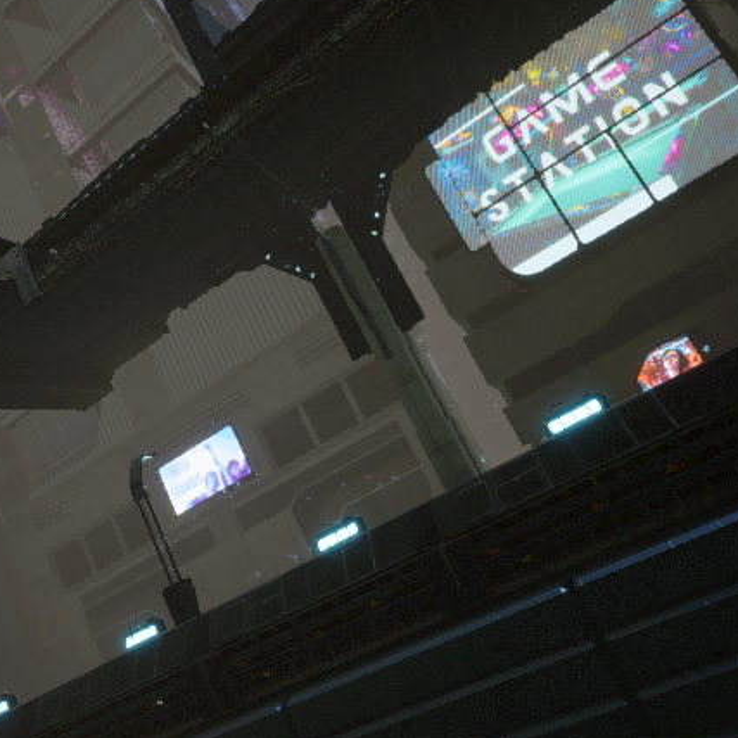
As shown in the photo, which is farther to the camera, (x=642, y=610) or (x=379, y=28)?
(x=379, y=28)

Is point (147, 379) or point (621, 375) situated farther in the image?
point (147, 379)

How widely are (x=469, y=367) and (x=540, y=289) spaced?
4419 centimetres

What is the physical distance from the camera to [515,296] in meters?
21.6

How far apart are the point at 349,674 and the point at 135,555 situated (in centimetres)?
2379

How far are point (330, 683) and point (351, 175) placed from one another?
12041 mm

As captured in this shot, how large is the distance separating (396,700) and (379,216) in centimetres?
1122

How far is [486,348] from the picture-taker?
20.4 meters

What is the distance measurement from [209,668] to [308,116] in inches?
497

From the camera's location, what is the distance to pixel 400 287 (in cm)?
1443

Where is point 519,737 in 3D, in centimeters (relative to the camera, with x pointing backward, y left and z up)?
(-898, -253, -621)

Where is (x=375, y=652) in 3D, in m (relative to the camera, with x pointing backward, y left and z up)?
(-10.28, -0.13, -5.45)

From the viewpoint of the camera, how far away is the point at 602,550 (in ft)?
30.4

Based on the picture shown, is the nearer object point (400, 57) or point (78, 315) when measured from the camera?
point (400, 57)

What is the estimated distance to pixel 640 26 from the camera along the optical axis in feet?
63.9

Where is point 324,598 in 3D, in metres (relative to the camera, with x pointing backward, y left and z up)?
(-10.94, 0.91, -4.68)

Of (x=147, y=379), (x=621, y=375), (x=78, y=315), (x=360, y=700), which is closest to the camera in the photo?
(x=360, y=700)

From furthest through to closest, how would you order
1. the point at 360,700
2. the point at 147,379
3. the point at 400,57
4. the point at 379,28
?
1. the point at 147,379
2. the point at 400,57
3. the point at 379,28
4. the point at 360,700

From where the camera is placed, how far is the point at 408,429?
25556 mm

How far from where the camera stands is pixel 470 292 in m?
20.8

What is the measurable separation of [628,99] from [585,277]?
6.03 m

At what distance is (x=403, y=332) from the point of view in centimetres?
1466

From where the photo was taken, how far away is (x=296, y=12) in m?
12.4
